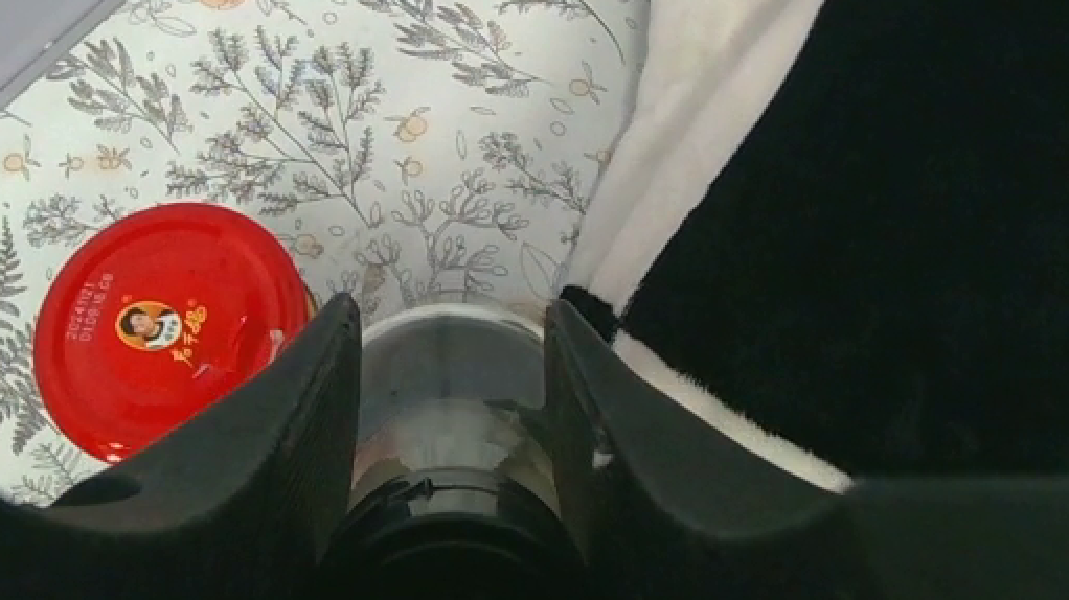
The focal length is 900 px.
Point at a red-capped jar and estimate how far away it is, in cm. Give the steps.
Position in the image: (180, 300)
Opposite edges: (43, 394), (275, 237)
Span in pixels = √((275 − 43)² + (394 − 237)²) = 280 px
Actual span ≈ 6.4 cm
Depth = focal length × actual span ÷ span in pixels = 900 × 6.4 ÷ 280 = 20.6 cm
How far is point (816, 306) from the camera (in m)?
0.217
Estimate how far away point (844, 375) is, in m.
0.211
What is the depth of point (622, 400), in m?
0.100
